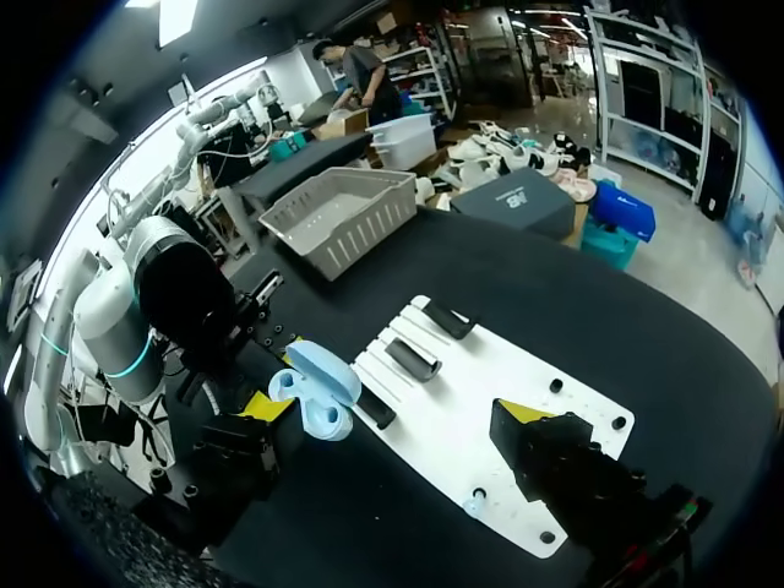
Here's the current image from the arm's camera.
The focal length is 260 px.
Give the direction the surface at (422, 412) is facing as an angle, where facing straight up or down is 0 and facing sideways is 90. 1°
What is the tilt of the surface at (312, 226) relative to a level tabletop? 0°
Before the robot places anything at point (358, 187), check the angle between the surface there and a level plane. 83°
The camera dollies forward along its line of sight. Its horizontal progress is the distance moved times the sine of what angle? 46°
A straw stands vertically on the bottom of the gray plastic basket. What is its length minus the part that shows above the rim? 78 millimeters
